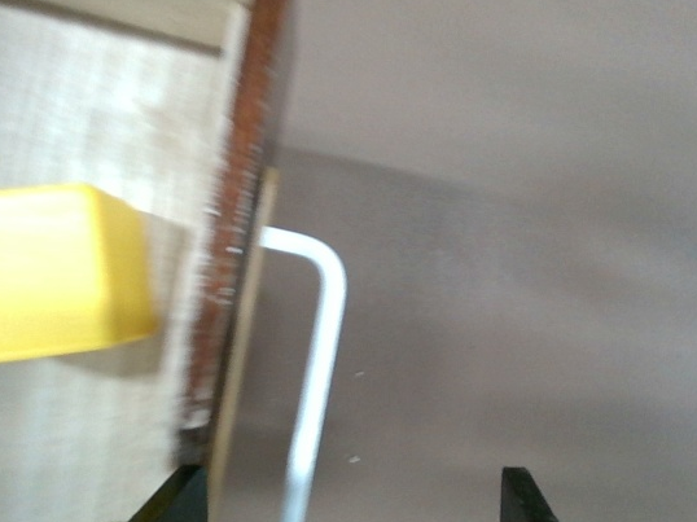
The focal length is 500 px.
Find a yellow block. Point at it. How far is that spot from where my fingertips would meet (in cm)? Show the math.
Where the fingertips would meet: at (353, 494), depth ~ 16.4 cm
Yellow block: at (57, 259), depth ~ 16.6 cm
Ahead = object depth - fingertip depth = 16.6 - 16.4 = 0.2 cm
Right of the fingertips ~ -9.9 cm
Down from the fingertips ~ -7.7 cm
Distance = sqrt(ahead**2 + right**2 + down**2) = sqrt(0.2**2 + (-9.9)**2 + (-7.7)**2) = 12.5 cm
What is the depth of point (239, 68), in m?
0.14
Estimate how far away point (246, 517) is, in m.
0.32
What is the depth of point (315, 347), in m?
0.32
